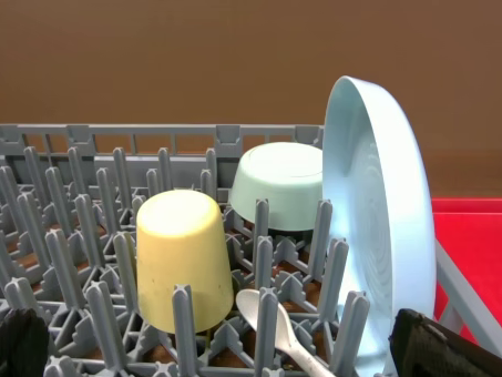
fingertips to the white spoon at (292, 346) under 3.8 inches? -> Nope.
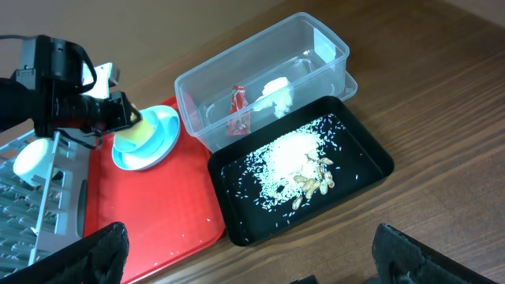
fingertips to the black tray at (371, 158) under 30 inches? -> Yep.
